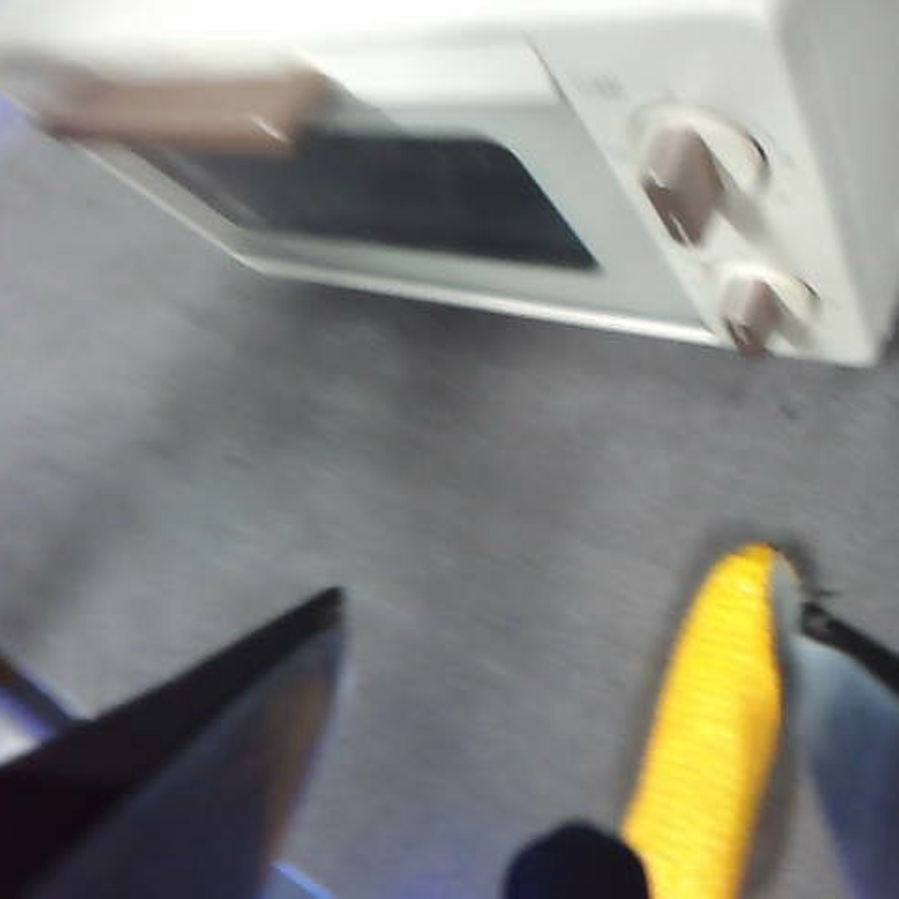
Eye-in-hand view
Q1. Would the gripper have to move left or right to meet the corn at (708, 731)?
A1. That's right.

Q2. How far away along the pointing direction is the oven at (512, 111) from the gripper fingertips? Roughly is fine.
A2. Something like 6 inches.

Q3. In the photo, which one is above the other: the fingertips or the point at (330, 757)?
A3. The fingertips appear above the point at (330, 757) in the photo.

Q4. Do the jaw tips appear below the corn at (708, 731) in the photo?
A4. No.

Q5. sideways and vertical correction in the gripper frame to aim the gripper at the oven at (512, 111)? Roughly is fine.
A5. Move 1 inch to the left and 3 inches up.

